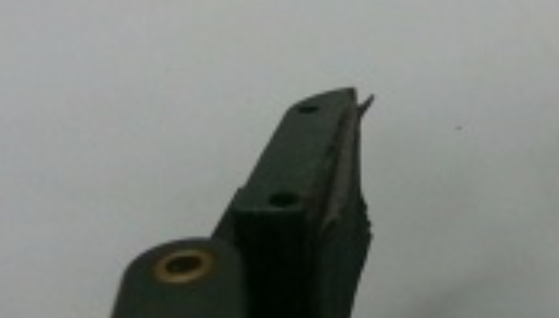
(1) How far is the point at x=554, y=309 from where the picture was taken? A rough figure will do. Use a full sentence.
Solution: From where the picture was taken, the point at x=554, y=309 is about 12 centimeters away.
(2) Estimate depth: the point at x=157, y=238. A rough figure will do. Use a full sentence.
Solution: The point at x=157, y=238 sits 15 centimeters from the camera.
(3) Checking: how far is the point at x=456, y=248 from my camera right now? A rough figure will do. Use a full sentence.
Solution: By my estimate, the point at x=456, y=248 is 13 centimeters from the camera.
(4) How far from the camera would you say the point at x=274, y=277 is? A rough figure will do. Use a full sentence.
Solution: The z-distance from the camera to the point at x=274, y=277 is 8 centimeters.
(5) The point at x=518, y=173 — depth? A rough figure will do. Use a full sentence.
Solution: The camera's distance to the point at x=518, y=173 comes out to 14 centimeters.
